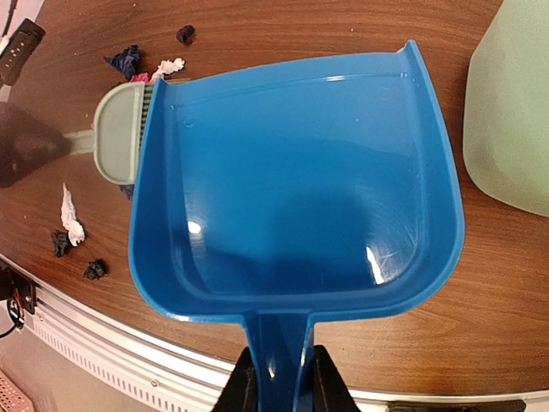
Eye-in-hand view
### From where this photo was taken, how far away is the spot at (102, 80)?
Around 0.371 meters

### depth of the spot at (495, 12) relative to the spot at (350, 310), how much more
Around 0.169 meters

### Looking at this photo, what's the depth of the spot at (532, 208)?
Around 0.195 meters

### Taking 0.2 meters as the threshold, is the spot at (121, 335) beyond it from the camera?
Yes

